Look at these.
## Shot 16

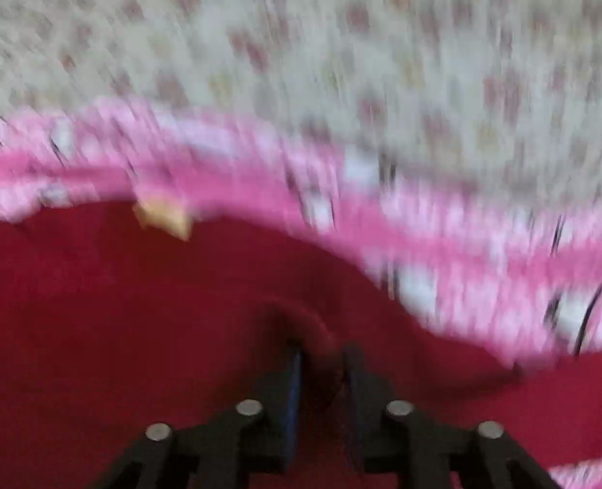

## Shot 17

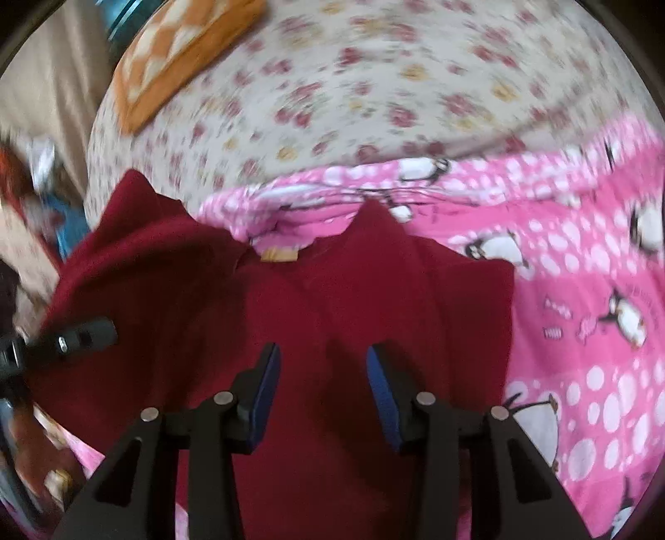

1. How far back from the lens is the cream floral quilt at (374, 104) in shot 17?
214 millimetres
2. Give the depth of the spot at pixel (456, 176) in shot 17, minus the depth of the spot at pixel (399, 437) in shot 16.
134 millimetres
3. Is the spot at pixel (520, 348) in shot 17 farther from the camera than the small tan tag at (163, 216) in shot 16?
no
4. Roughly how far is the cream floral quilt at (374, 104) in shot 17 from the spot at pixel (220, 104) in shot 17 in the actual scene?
230 millimetres
